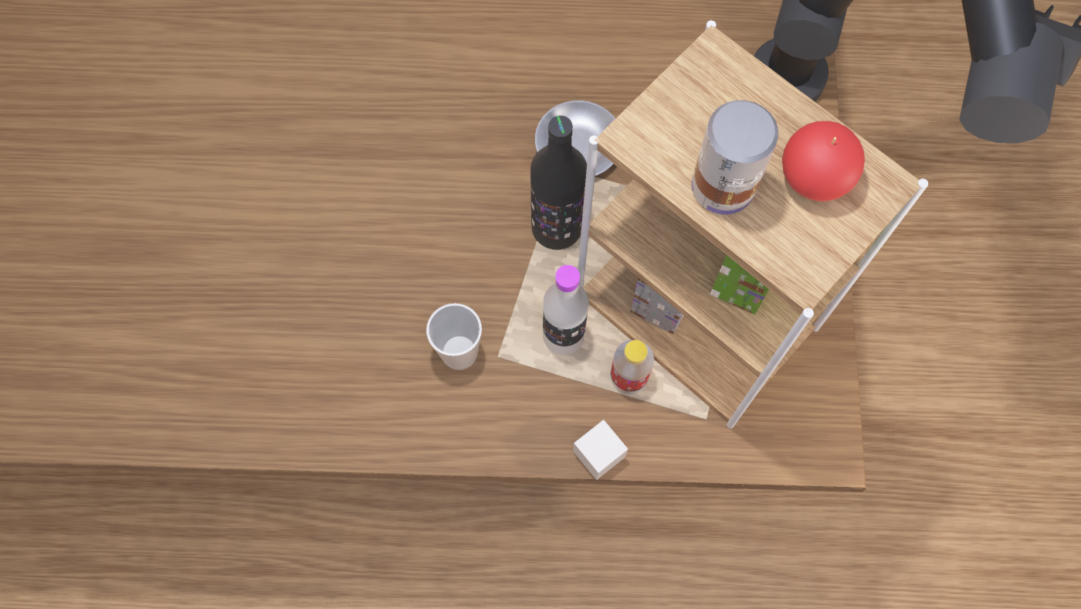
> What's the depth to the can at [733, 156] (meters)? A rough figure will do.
1.0 metres
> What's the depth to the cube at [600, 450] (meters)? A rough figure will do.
1.5 metres
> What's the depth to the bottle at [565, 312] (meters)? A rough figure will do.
1.4 metres
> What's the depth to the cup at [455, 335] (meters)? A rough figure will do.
1.5 metres
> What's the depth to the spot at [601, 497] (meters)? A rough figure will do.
2.1 metres
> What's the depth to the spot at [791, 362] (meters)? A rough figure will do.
1.5 metres
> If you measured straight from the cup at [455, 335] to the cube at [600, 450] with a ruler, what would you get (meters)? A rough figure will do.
0.3 metres
